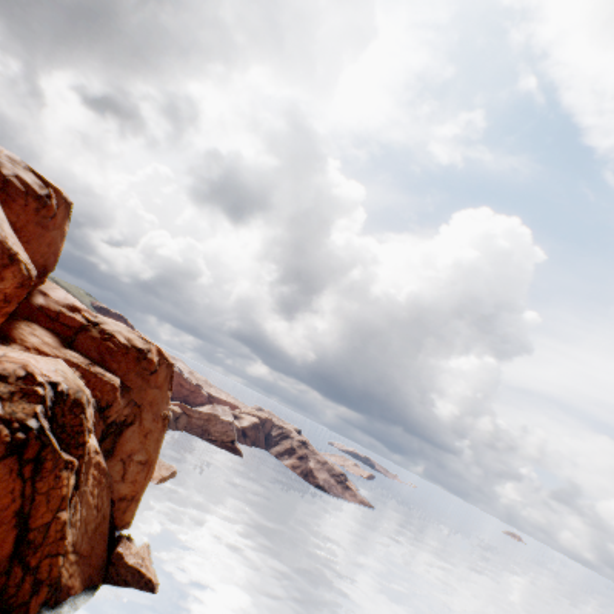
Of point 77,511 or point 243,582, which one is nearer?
point 77,511

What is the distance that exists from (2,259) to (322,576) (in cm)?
6008

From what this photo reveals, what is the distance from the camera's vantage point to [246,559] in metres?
60.1

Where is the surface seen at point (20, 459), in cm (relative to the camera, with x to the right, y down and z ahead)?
(-1658, 891, 2684)

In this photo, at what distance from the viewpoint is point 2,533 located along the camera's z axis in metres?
26.3

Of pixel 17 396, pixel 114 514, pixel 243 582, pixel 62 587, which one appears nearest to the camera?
pixel 17 396

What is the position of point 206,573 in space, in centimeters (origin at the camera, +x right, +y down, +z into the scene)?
(-1099, 2927, 5076)

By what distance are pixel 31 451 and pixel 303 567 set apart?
2059 inches

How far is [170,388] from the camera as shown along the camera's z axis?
189 feet

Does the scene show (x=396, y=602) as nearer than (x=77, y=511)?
No

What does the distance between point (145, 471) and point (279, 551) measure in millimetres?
28383

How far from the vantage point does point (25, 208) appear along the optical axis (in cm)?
3734

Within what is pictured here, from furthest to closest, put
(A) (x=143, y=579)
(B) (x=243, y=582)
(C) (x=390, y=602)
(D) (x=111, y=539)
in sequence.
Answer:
(C) (x=390, y=602), (B) (x=243, y=582), (D) (x=111, y=539), (A) (x=143, y=579)

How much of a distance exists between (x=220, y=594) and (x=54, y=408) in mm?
29537

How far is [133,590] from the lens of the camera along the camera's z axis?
4045 cm

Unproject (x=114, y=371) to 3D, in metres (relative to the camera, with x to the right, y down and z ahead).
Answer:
(-19.39, 6.72, 47.93)

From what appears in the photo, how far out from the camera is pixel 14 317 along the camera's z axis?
42244 millimetres

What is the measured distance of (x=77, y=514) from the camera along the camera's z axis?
120 feet

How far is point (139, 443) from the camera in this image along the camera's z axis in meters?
50.6

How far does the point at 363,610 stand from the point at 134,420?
40845mm

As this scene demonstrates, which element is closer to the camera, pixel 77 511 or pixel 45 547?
pixel 45 547

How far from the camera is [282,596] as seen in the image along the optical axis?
54.7m

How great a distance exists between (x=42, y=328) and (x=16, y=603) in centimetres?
2379
